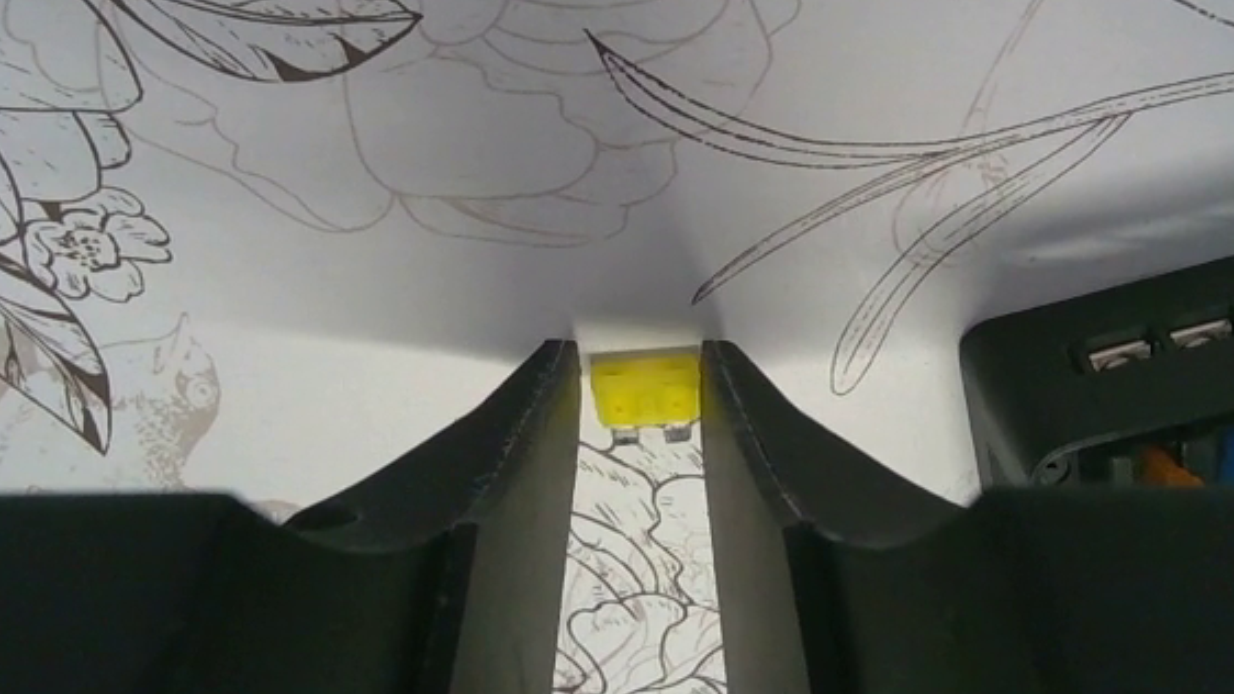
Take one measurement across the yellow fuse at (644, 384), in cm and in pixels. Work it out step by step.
Actual size ≈ 1.5 cm
Edges: (642, 349), (648, 426)
Size in the image = √((648 − 642)² + (426 − 349)²) = 77 px
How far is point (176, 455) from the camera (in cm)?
16.2
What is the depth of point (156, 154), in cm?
13.2
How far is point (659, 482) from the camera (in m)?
0.167
